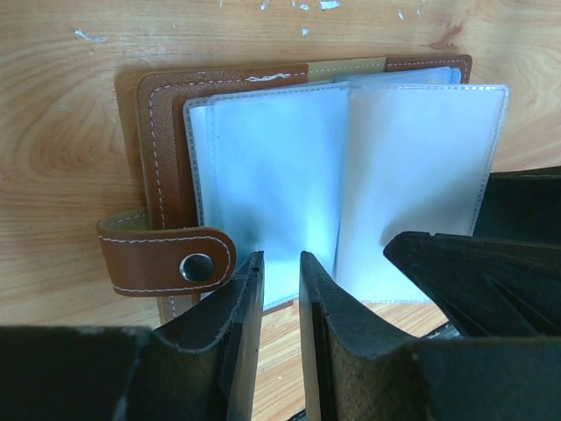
Measure point <341, 225> to point <395, 237>, straight line. Answer in millimeters. No need to be exact.
Answer:
23
Identify whichever of point <494, 326> and point <341, 225> lies farther from the camera.
Answer:
point <341, 225>
Give the depth of point <395, 237> relative to the camera. Answer in millimeters. No need to be exact.
Answer:
147
